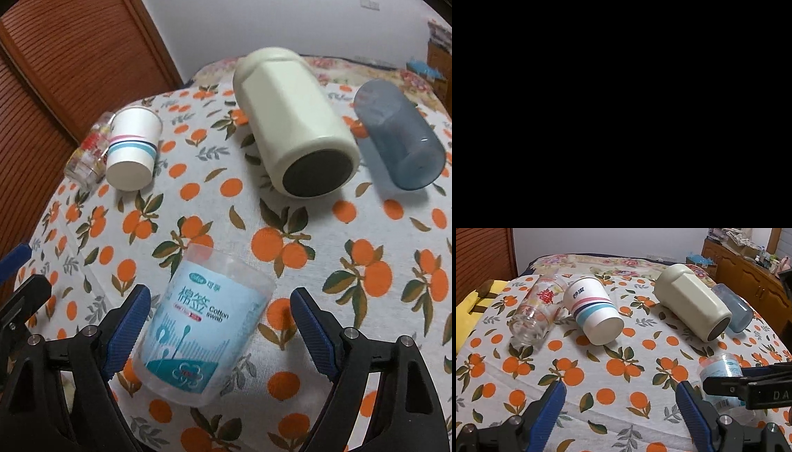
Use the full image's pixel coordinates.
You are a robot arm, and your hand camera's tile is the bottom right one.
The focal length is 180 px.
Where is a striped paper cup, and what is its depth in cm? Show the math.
Location: (593, 314)
Endpoints: (576, 322), (610, 299)
Size in pixels = sqrt((610 - 576)^2 + (322 - 299)^2) = 41 px
Actual size ≈ 5.5 cm
Distance = focal length * actual size / size in pixels = 180 * 5.5 / 41 = 24.1 cm
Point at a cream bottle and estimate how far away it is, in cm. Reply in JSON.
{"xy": [691, 305], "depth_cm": 26.5}
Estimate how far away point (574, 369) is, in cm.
21.3
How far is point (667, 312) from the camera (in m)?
0.336
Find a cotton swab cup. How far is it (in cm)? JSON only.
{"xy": [720, 372], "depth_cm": 16.5}
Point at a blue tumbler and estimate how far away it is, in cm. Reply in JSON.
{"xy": [735, 311], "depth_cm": 29.8}
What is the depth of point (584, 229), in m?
1.805
